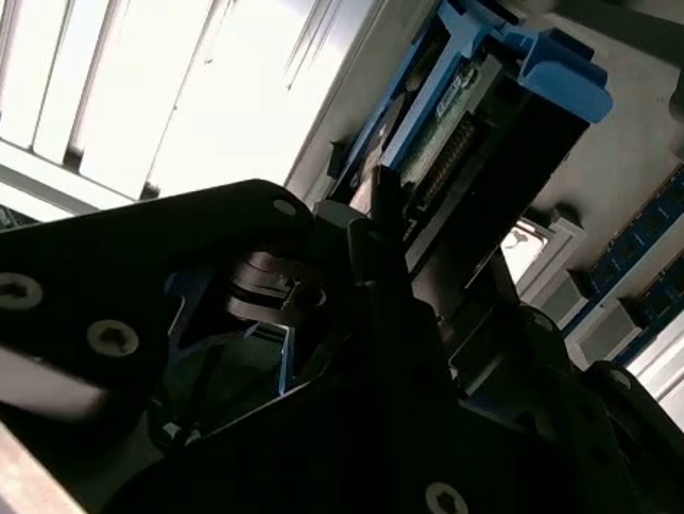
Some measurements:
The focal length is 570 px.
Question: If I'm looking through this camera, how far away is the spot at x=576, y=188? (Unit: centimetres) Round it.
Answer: About 27 centimetres from the camera.

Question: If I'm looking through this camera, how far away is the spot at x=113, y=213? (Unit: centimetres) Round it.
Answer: About 9 centimetres from the camera.

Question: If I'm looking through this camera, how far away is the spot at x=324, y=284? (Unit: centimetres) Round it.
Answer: About 12 centimetres from the camera.

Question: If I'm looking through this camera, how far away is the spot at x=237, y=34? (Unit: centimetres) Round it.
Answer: About 26 centimetres from the camera.

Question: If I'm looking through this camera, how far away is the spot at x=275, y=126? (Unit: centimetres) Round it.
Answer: About 28 centimetres from the camera.

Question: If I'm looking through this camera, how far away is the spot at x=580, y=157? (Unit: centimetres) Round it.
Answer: About 26 centimetres from the camera.

